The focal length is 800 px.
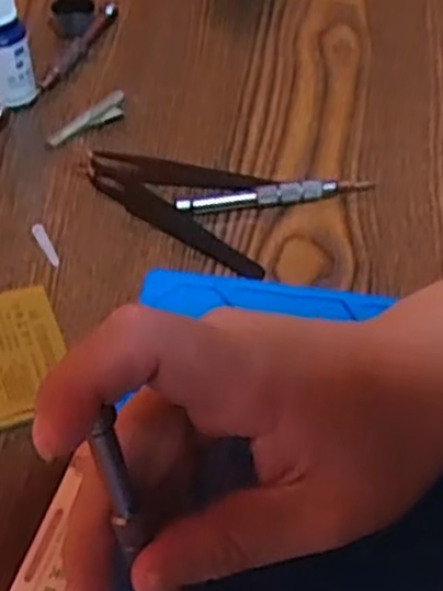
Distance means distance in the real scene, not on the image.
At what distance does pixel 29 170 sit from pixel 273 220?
135 millimetres

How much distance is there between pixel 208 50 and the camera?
1.711 feet

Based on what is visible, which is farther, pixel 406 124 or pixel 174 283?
pixel 406 124

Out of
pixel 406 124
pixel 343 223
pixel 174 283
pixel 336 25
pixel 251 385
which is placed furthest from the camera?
pixel 336 25

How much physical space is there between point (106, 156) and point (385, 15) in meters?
0.22

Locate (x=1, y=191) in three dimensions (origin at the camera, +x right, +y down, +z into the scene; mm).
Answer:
(-117, -55, 427)

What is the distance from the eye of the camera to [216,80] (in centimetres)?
49.8

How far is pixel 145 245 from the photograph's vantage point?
403 millimetres

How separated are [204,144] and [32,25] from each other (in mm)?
168

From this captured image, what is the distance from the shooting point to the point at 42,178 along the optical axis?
43.4 cm

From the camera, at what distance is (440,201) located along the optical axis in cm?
43.1

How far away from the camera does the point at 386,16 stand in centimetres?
54.4

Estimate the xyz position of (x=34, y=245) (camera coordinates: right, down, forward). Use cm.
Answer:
(-9.3, -2.5, 39.8)

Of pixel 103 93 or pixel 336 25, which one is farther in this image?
pixel 336 25

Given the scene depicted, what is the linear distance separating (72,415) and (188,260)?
214 mm

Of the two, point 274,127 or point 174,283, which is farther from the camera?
point 274,127

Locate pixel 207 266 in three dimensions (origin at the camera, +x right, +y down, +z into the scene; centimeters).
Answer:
(-0.7, -1.3, 39.5)

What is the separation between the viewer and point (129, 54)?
509mm

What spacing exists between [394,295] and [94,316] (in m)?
0.14

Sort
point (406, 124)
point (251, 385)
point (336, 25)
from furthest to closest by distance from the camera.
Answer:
1. point (336, 25)
2. point (406, 124)
3. point (251, 385)

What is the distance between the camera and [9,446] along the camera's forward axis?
0.32 meters

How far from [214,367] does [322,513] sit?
5.9cm

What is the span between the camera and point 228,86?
1.624ft
